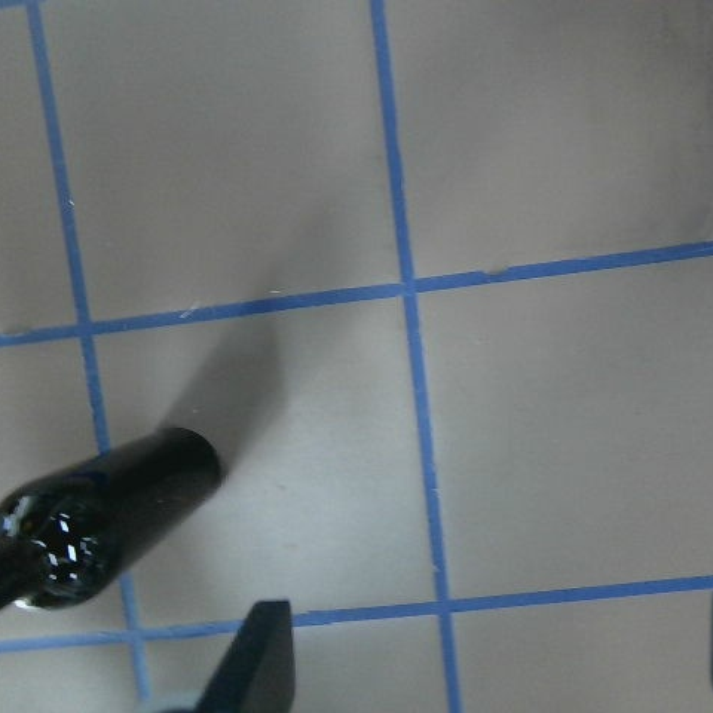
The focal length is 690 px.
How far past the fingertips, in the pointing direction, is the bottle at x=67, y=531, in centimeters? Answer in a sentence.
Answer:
The remaining forward travel before the fingers are even with the bottle at x=67, y=531 is 18.3 cm.
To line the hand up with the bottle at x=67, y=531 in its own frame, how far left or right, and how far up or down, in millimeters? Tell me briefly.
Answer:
Move 204 mm left and 47 mm down.
